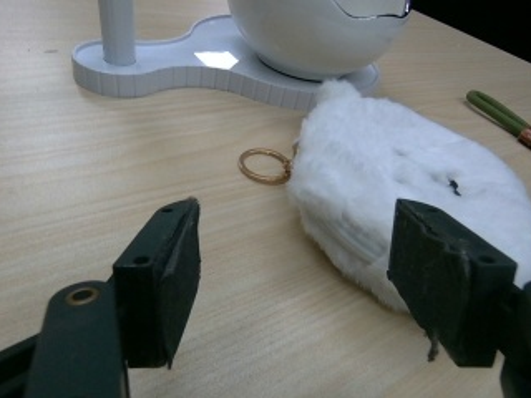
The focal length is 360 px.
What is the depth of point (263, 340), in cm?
12.7
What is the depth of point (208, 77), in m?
0.26
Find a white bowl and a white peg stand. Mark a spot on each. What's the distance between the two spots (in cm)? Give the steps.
White bowl: at (317, 38), depth ≈ 22.9 cm
White peg stand: at (126, 68), depth ≈ 22.9 cm
Offset across the image ≈ 12.3 cm
Depth offset = 22.9 - 22.9 = 0.0 cm
Total distance = √(offset across the image² + depth offset²) = √(12.3² + 0.0²) = 12.3 cm
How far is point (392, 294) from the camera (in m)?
0.14
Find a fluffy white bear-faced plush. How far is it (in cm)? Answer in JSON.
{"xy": [377, 156], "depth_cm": 17.2}
